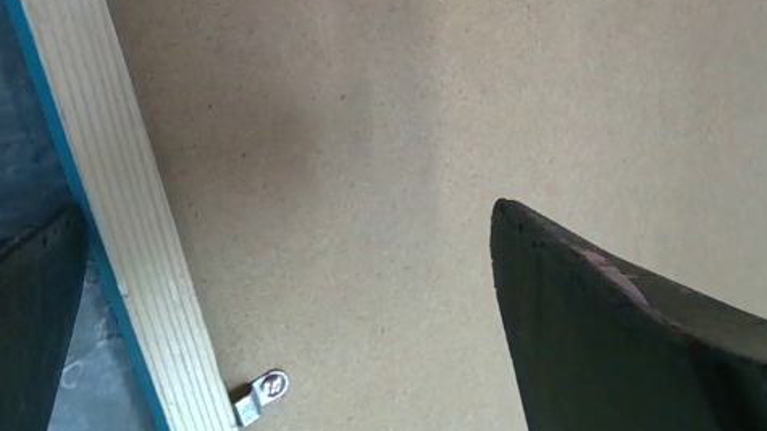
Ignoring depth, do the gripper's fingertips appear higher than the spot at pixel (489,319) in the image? yes
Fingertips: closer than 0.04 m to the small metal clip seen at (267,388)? no
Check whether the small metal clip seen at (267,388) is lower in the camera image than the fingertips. yes
